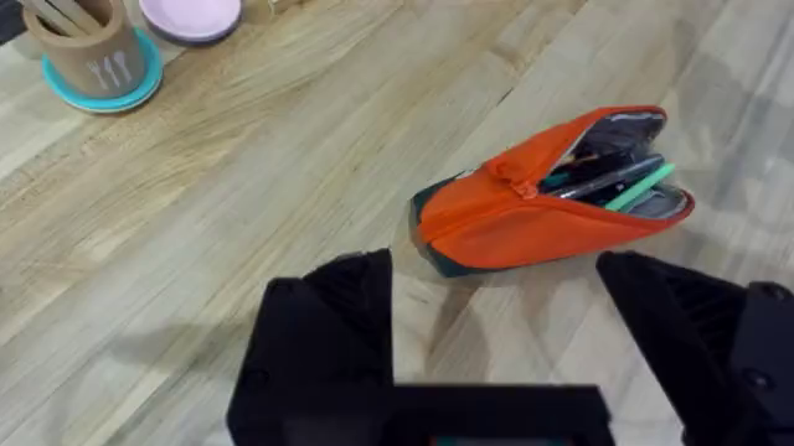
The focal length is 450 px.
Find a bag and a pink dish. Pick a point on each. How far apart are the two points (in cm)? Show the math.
Bag: pixel (494, 227), depth ≈ 32.0 cm
Pink dish: pixel (196, 20), depth ≈ 37.9 cm
Difference across the image ≈ 29.3 cm
Depth difference = 37.9 - 32.0 = 5.9 cm
Total distance = √(difference across the image² + depth difference²) = √(29.3² + 5.9²) = 29.9 cm
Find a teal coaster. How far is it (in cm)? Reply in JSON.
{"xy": [112, 104], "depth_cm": 33.8}
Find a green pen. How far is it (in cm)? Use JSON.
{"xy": [646, 183], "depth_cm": 39.4}
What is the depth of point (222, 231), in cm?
34.4
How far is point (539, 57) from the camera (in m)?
0.47
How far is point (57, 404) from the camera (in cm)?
28.9
